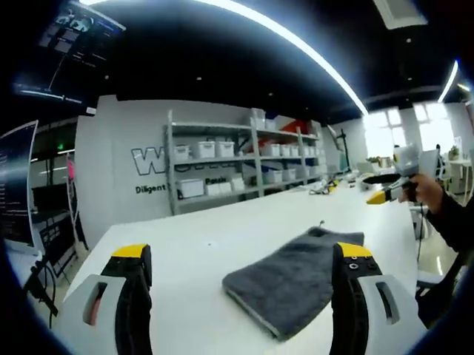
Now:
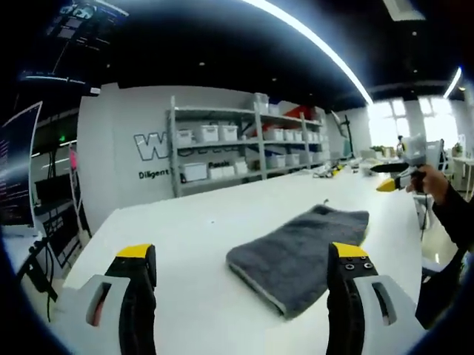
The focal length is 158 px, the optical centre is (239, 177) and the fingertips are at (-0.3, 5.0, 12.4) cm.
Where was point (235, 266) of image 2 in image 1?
[230, 292]
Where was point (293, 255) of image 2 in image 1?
[289, 281]
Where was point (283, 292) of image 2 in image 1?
[277, 317]
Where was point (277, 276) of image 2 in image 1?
[272, 302]
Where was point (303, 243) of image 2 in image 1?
[299, 268]
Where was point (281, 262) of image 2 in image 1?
[277, 288]
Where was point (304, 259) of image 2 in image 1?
[299, 285]
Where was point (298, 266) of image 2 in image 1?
[293, 291]
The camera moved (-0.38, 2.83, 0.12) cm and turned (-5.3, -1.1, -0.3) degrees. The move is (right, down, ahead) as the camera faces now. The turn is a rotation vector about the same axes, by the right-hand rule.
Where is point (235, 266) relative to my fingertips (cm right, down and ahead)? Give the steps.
Same point in image 1: (230, 292)
Lens distortion: too large to triangulate
Depth by eye ≈ 24.1 cm
Right of the camera ≈ -0.8 cm
Down from the camera ≈ 15.5 cm
From the fingertips = (right, down, depth) - fingertips = (-0.8, 15.5, 24.1) - (-0.3, 5.0, 12.4) = (-0.5, 10.5, 11.7) cm
Between the fingers? no
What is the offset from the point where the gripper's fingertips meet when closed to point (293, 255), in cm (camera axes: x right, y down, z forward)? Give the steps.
Same point in image 1: (289, 281)
Lens distortion: too large to triangulate
Depth by eye ≈ 24.3 cm
Right of the camera ≈ 9.6 cm
Down from the camera ≈ 13.9 cm
From the fingertips = (right, down, depth) - fingertips = (9.6, 13.9, 24.3) - (-0.3, 5.0, 12.4) = (9.9, 8.9, 11.9) cm
Between the fingers? no
